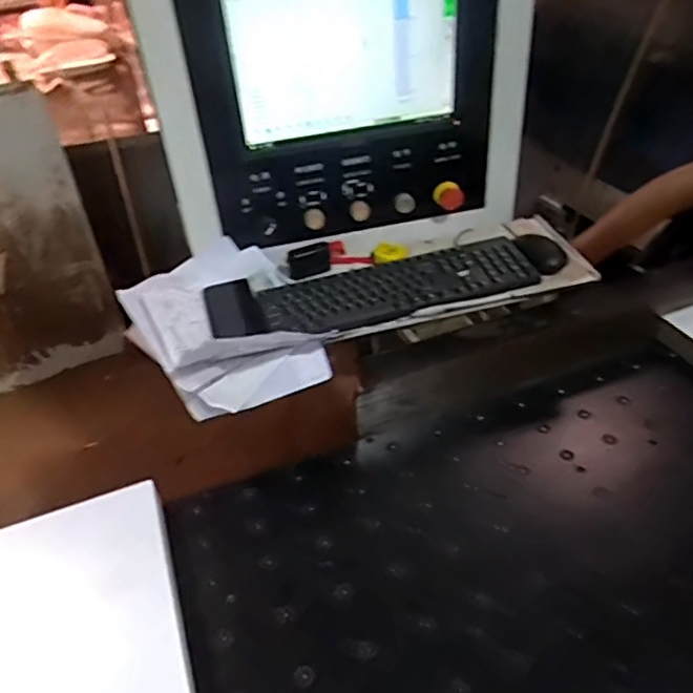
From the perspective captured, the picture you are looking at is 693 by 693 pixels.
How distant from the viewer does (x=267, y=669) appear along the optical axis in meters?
0.672

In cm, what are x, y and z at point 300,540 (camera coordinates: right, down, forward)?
(-6.0, 25.3, 79.5)

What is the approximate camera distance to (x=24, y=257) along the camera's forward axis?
7.825 feet

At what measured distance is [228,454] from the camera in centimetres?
224.0

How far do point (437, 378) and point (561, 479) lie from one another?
241 mm

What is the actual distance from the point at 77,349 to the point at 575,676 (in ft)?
7.929

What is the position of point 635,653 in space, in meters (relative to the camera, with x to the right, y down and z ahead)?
(0.318, 0.338, 0.670)

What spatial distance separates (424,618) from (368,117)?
76.8 cm

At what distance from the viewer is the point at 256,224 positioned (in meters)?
1.014

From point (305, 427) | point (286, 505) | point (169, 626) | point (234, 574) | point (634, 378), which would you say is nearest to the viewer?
point (169, 626)

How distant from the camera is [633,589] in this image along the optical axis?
73.0 centimetres

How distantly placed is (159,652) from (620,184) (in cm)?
196.6

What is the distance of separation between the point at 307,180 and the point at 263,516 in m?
0.547

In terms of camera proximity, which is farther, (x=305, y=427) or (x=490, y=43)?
(x=305, y=427)

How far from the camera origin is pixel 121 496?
2.635ft

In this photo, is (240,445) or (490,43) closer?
(490,43)

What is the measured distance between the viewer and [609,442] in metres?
0.913

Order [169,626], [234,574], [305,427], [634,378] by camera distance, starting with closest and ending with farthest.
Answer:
1. [169,626]
2. [234,574]
3. [634,378]
4. [305,427]

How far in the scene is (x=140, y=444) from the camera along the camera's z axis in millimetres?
2179

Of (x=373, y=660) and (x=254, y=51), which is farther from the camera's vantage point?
(x=254, y=51)

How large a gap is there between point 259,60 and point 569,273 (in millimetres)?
591

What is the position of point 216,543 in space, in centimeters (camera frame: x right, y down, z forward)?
(-16.8, 25.5, 79.0)

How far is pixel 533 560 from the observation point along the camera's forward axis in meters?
0.765
